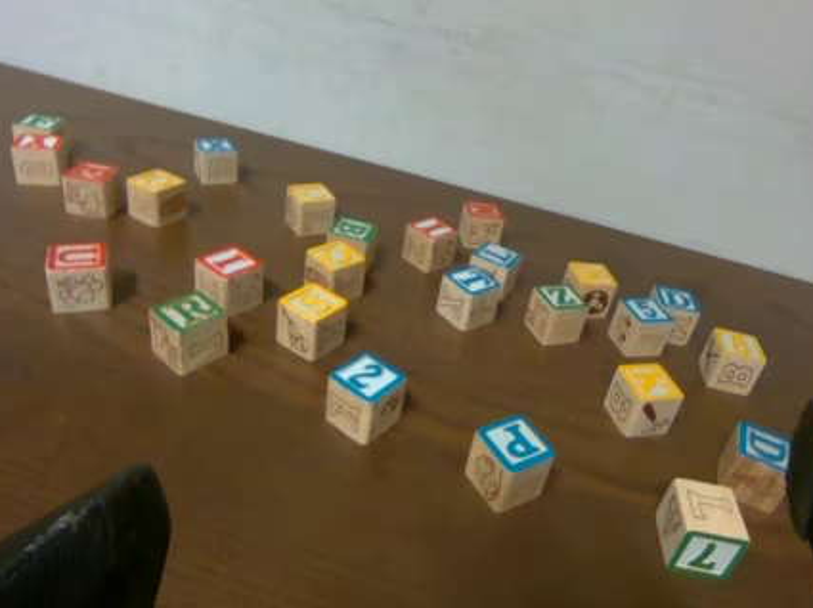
Input: Turn the image a quarter turn anticlockwise: which of the plain-sided cube at [699, 522] or the yellow-faced cube at [645, 398] is then nearer the right-hand edge?
Output: the plain-sided cube
Input: Zoomed in at the bottom of this image and scrolling up, which of the plain-sided cube at [699, 522] or the yellow-faced cube at [645, 398] comes into view first?
Output: the plain-sided cube
